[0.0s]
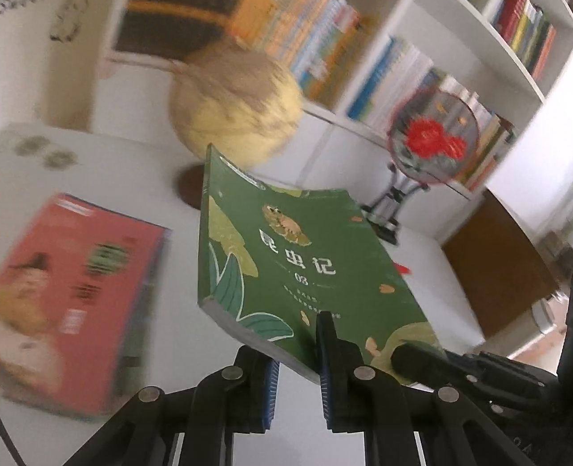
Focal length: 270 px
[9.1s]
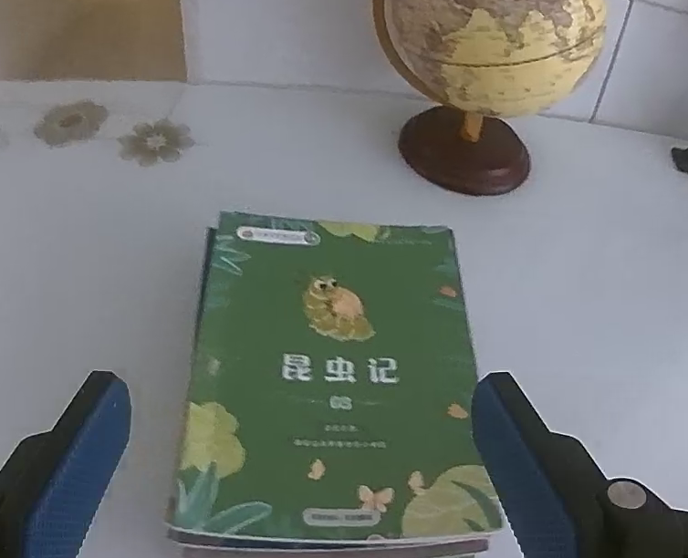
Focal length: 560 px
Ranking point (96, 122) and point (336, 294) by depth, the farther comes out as point (96, 122).
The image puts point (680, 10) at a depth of 51.3 cm.
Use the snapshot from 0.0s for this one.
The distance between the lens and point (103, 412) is 14.7 cm.
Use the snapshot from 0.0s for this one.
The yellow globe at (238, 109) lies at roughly 30.8 cm from the camera.
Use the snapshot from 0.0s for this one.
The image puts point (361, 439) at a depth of 25.6 cm.
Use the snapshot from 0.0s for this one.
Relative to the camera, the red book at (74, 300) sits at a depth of 19.4 cm.
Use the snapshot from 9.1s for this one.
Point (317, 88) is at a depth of 62.2 cm.
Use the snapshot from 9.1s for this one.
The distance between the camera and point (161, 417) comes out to 35.0 cm.
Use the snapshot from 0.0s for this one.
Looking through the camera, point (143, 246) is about 27.7 cm away.
